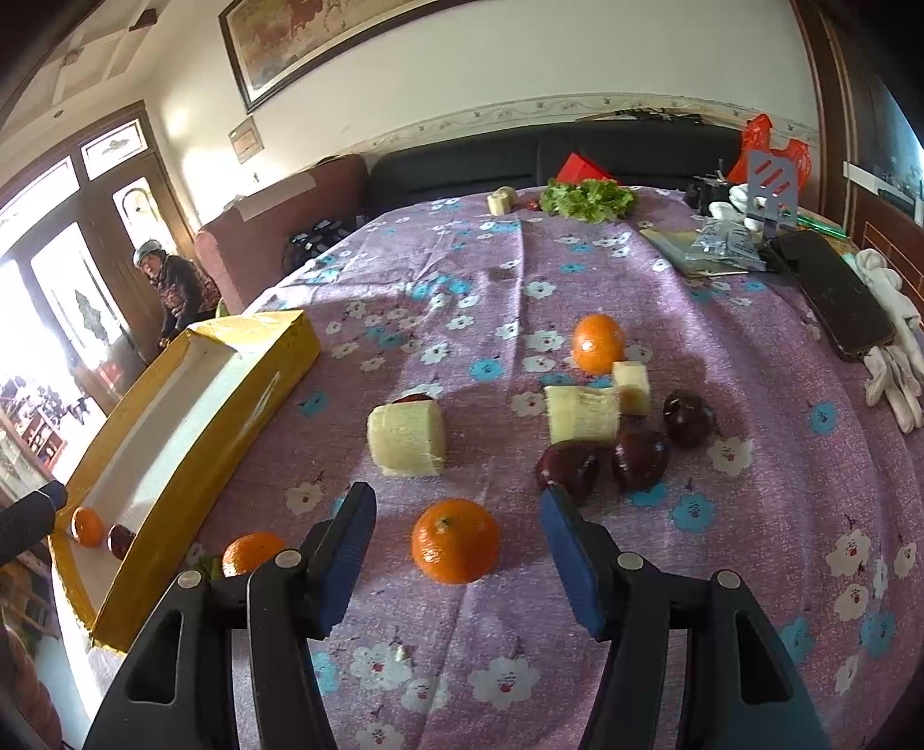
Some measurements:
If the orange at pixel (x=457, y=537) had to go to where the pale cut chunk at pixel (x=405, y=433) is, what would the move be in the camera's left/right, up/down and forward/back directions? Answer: left 2.4 cm, up 3.5 cm, forward 4.1 cm
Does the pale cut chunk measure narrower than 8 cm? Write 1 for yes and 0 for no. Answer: 1
